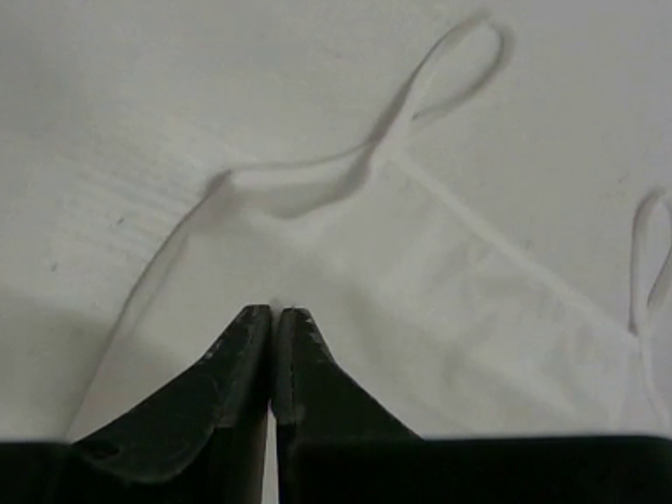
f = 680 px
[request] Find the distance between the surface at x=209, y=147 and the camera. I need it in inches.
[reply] 10.3 in
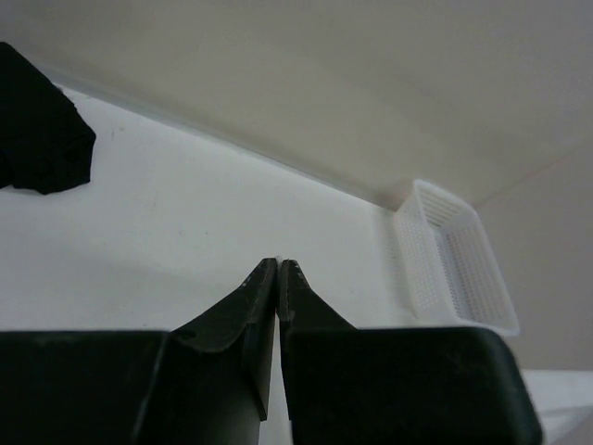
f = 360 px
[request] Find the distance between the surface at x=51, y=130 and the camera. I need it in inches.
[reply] 18.8 in
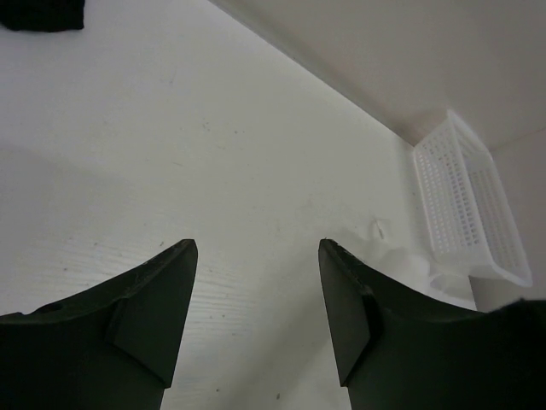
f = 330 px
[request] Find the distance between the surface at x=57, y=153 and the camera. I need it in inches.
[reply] 10.6 in
